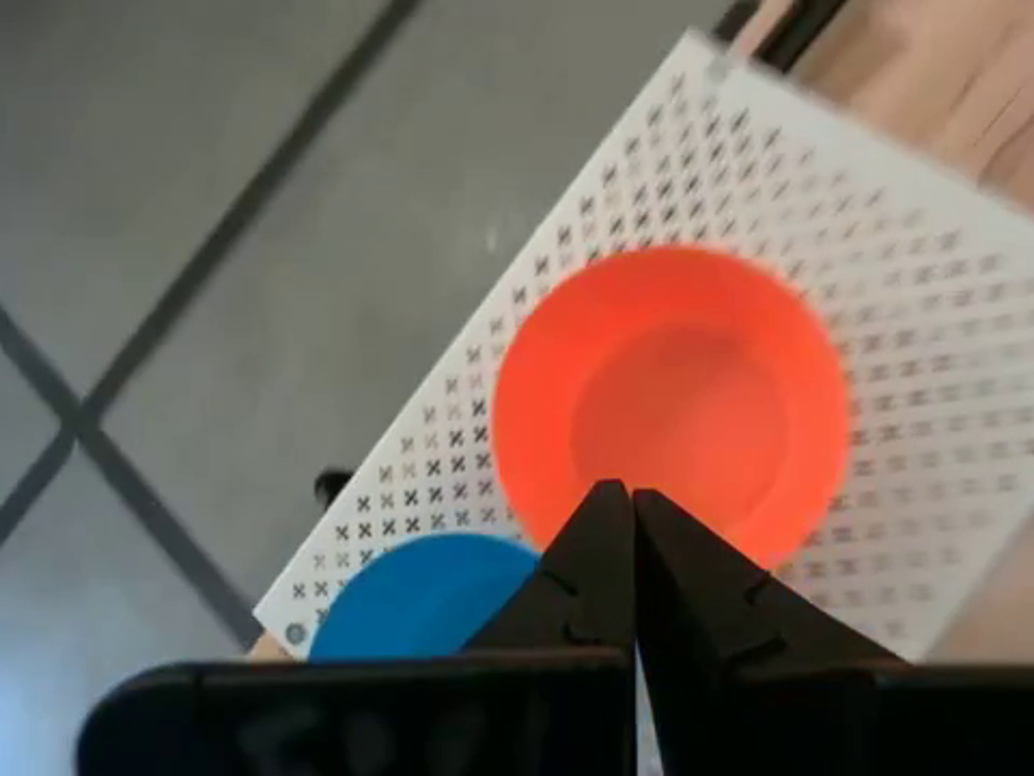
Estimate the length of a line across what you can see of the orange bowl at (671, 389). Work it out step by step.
Actual size ~ 12.0 cm
Edges: (497, 385), (844, 418)
Size in pixels = sqrt((844 - 497)**2 + (418 - 385)**2) = 349 px
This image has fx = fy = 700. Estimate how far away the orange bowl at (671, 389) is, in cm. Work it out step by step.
Depth = focal length * actual size / size in pixels = 700 * 12.0 / 349 = 24.1 cm
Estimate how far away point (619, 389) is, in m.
0.269
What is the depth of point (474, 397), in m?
0.297
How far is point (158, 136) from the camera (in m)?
1.698
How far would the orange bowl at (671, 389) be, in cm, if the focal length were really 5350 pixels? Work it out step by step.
Depth = focal length * actual size / size in pixels = 5350 * 12.0 / 349 = 184.0 cm
